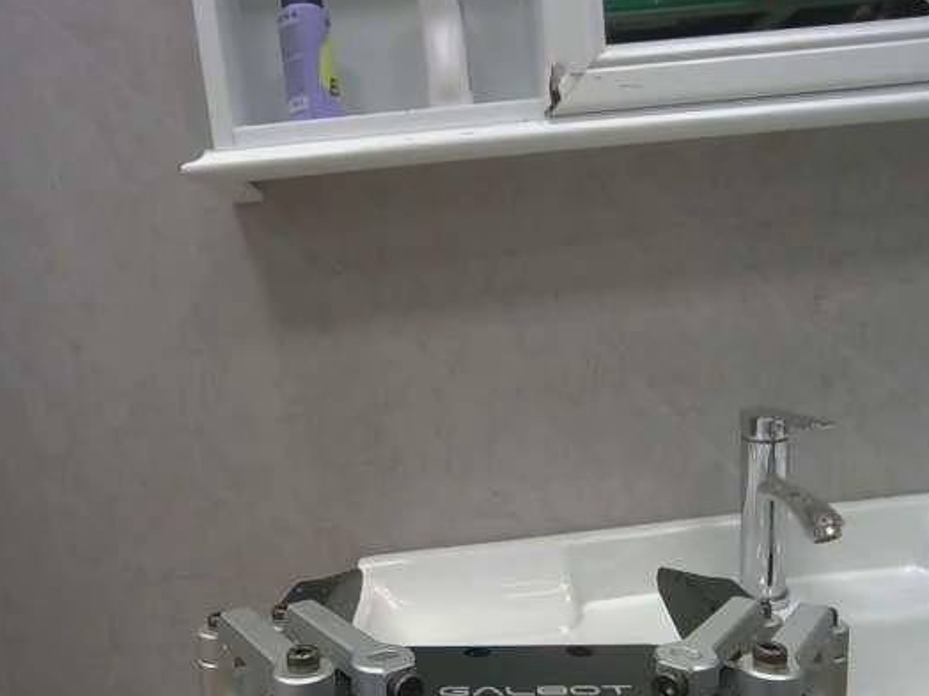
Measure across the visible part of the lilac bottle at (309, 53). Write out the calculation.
True span ~ 3.9 cm
Edge pixels: (284, 56), (332, 52)
Apparent span = sqrt((332 - 284)**2 + (56 - 52)**2) = 48 px
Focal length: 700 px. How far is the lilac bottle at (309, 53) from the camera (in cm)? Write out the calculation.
Distance = focal length * true span / apparent span = 700 * 3.9 / 48 = 56.9 cm
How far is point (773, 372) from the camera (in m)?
0.710
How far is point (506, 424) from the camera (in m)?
0.706
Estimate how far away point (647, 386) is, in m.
0.707
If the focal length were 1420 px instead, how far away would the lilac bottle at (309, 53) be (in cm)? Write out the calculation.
Distance = focal length * true span / apparent span = 1420 * 3.9 / 48 = 115.4 cm
